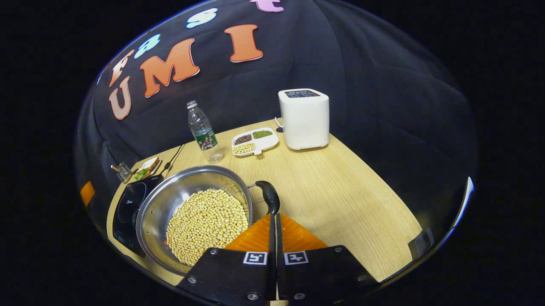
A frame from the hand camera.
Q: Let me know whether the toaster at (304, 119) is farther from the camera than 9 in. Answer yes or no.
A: yes
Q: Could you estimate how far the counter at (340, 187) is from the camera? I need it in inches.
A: 9.6 in
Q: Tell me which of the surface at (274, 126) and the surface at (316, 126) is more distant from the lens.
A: the surface at (274, 126)
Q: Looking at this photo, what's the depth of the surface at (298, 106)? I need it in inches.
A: 11.2 in
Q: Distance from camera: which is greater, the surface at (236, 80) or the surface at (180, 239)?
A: the surface at (236, 80)
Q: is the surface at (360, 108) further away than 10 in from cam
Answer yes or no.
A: yes
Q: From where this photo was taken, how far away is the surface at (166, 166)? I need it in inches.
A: 15.3 in
